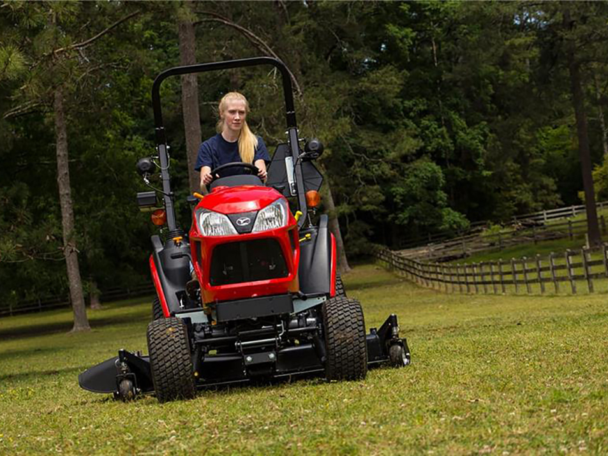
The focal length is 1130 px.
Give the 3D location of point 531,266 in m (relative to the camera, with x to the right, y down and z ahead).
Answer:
(9.55, 1.60, 47.32)

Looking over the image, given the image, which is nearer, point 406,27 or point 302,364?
point 302,364

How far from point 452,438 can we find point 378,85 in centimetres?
4366

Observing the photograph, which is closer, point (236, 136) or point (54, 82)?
point (236, 136)

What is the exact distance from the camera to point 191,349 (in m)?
10.2

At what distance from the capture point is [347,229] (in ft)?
212

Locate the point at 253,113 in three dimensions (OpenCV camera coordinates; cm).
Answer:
(-171, -389, 3825)

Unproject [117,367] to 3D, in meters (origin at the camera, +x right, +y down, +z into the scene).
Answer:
(-1.75, 1.31, 10.60)

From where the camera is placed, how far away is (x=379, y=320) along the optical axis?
25.6 meters

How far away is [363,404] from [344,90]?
41.1 meters

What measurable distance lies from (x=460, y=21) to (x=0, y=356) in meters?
34.6

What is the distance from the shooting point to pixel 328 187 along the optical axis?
44.3 meters

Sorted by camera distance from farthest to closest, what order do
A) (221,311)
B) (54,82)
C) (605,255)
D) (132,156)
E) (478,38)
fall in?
1. (478,38)
2. (132,156)
3. (605,255)
4. (54,82)
5. (221,311)

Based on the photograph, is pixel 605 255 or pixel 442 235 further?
pixel 442 235

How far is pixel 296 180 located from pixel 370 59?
151 ft

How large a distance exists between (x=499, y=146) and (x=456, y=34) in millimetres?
7606

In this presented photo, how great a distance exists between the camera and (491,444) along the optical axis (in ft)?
20.1

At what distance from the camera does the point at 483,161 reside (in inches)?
2559

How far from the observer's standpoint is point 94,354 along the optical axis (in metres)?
25.0

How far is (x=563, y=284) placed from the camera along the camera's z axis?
36.7 m

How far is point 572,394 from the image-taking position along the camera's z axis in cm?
762

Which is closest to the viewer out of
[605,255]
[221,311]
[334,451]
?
[334,451]

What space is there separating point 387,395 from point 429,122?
54.6m
